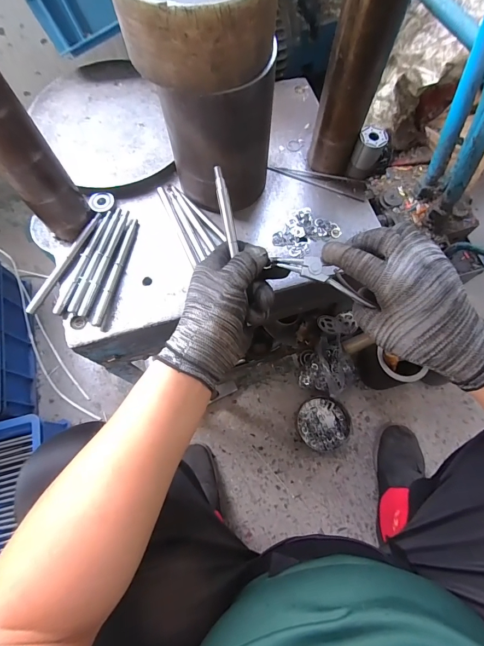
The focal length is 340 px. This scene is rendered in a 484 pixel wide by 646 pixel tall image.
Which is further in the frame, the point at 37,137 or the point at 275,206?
the point at 275,206

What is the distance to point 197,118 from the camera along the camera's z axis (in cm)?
35.0

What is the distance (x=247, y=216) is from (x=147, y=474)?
36.3 centimetres

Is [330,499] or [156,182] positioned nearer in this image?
[156,182]

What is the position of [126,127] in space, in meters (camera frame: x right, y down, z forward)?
(-0.180, -0.305, 0.523)

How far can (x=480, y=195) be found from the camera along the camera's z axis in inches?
40.65

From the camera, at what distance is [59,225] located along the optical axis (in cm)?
45.3

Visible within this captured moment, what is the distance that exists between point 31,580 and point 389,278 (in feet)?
1.187

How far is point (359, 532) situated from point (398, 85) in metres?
0.894

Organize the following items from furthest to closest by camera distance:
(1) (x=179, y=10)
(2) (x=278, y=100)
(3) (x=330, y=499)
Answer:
(3) (x=330, y=499) → (2) (x=278, y=100) → (1) (x=179, y=10)

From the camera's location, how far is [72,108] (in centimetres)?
53.7

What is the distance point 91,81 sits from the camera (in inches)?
21.89

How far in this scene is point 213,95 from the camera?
326 mm

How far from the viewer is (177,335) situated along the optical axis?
31.1 cm

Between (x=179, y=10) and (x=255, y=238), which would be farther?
(x=255, y=238)

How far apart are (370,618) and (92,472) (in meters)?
0.260

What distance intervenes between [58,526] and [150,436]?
92 mm

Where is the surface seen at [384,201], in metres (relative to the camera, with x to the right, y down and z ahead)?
(0.257, -0.220, 0.601)

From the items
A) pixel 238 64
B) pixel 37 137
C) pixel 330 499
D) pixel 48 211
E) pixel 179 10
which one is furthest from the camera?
pixel 330 499

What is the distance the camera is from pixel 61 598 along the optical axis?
25.2 centimetres

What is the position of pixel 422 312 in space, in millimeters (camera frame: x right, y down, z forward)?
(154, -9, 283)

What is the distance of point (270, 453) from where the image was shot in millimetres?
797

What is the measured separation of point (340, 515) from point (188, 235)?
692 mm
